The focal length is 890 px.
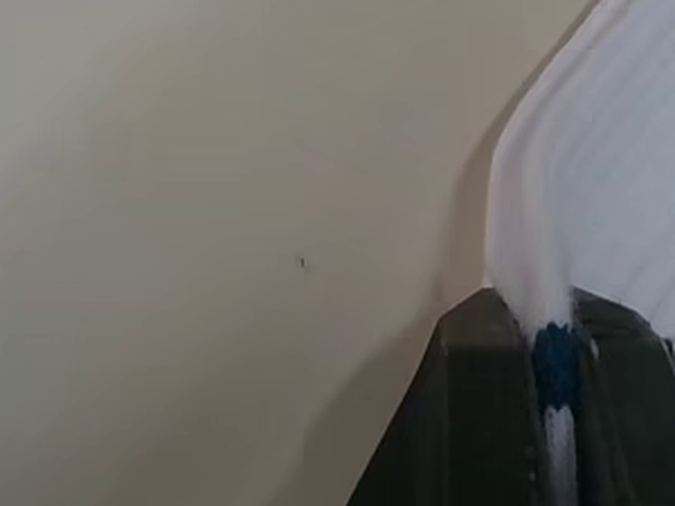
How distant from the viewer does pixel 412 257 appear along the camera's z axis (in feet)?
0.339

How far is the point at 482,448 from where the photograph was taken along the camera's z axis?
66mm

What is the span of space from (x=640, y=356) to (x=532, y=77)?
1.79 inches

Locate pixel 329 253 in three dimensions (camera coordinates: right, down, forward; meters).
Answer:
(-0.001, 0.000, 0.104)

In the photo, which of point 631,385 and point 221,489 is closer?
point 631,385

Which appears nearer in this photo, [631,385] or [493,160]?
[631,385]

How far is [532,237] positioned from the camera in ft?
0.317

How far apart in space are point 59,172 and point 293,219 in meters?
0.027

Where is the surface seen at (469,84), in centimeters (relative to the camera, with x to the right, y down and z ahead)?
(1.7, -2.1, 11.0)

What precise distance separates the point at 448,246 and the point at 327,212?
0.015 m

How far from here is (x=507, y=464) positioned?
6.5cm

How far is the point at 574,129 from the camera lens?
3.96 inches

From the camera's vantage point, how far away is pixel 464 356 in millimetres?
74

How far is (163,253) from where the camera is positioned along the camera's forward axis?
0.340 feet

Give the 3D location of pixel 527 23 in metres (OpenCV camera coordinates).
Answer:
(0.025, -0.030, 0.113)

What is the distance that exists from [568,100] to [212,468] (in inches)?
2.26

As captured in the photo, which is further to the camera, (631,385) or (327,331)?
(327,331)

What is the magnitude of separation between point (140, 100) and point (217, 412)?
0.039 meters

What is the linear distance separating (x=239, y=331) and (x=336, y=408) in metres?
0.014

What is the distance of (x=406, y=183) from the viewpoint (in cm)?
10.6

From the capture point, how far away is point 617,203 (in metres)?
0.099
